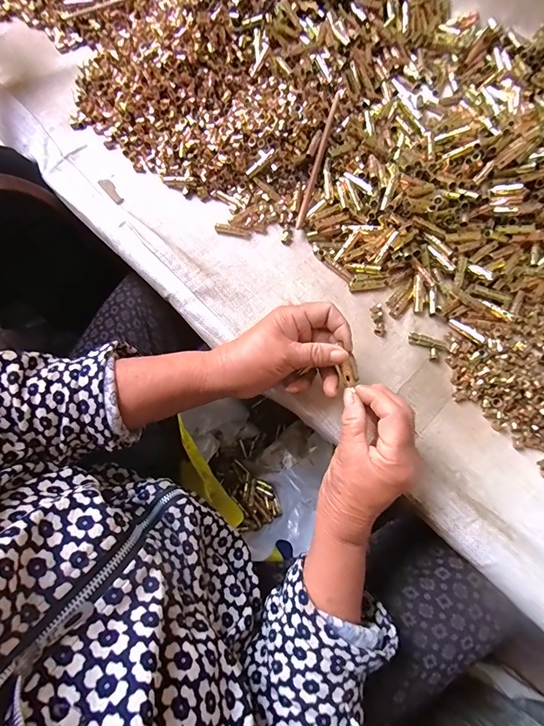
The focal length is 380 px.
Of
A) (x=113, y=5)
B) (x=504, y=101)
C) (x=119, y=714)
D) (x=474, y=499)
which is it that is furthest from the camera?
(x=113, y=5)

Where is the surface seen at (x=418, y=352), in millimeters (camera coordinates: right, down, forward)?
(153, -11, 398)

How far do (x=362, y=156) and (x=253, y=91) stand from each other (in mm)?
172

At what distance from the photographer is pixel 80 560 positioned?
23.4cm

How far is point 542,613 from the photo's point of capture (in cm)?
32.5

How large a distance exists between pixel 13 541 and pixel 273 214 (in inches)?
15.48

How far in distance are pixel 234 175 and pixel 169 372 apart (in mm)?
270

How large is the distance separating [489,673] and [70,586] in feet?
2.130

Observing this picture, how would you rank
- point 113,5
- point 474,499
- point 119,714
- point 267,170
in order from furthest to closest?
point 113,5 > point 267,170 > point 474,499 > point 119,714

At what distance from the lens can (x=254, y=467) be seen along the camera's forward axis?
0.650m

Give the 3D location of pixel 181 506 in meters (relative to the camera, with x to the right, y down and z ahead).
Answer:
(-0.081, 0.128, 0.340)

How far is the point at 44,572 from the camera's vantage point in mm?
221

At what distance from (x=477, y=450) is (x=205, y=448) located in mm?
407

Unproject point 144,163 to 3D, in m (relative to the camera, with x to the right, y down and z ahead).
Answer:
(-0.158, -0.248, 0.473)

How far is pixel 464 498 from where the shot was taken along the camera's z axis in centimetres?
34.9

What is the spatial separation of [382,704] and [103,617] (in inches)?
10.33

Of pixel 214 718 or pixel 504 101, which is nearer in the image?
pixel 214 718

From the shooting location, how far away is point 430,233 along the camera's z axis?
41.4 cm

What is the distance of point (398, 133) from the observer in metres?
0.484

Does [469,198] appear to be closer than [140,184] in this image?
Yes

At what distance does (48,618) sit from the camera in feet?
0.704

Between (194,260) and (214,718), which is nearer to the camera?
(214,718)

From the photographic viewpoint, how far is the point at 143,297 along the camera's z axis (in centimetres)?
47.2
